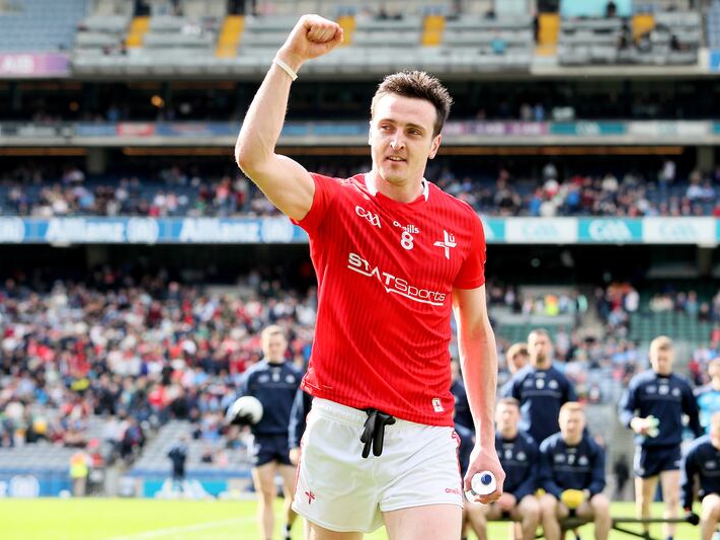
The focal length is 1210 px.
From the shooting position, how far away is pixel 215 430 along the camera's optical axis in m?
27.7

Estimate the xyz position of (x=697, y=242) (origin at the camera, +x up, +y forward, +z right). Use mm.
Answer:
(811, 35858, 10003)

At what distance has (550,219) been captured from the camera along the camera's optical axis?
36687 millimetres

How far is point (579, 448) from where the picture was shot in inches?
477

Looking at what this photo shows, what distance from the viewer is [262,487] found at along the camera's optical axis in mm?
12450

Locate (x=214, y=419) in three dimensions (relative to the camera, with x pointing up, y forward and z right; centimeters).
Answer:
(-346, 2801, -336)

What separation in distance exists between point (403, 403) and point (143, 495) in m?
22.5

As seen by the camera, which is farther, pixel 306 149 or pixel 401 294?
pixel 306 149

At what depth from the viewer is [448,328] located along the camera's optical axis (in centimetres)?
488

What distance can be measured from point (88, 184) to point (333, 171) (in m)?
8.42

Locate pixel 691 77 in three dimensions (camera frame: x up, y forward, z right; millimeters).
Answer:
(6363, 39973, 10950)

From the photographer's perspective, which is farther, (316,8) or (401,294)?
(316,8)

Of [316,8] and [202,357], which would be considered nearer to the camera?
[202,357]

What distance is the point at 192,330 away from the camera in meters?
33.5

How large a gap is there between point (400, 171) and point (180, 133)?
36.5m

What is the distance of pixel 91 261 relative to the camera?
40854mm

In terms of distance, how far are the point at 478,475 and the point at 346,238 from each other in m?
1.09

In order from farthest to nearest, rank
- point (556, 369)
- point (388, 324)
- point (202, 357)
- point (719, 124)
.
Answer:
point (719, 124) → point (202, 357) → point (556, 369) → point (388, 324)

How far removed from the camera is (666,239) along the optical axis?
1415 inches

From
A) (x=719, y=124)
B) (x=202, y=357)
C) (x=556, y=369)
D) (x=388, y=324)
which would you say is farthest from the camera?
(x=719, y=124)

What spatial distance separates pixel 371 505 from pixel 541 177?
36.6 metres

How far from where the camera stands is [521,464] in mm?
12037

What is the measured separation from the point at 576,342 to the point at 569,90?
12.4m
